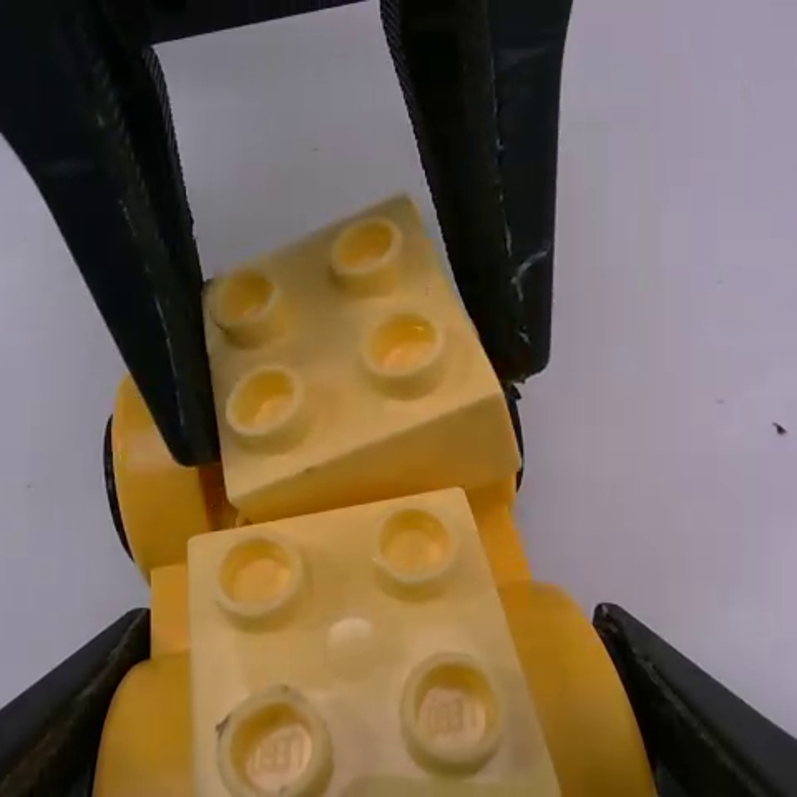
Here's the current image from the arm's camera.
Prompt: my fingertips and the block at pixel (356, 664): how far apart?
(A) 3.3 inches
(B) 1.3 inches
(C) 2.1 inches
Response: (B) 1.3 inches

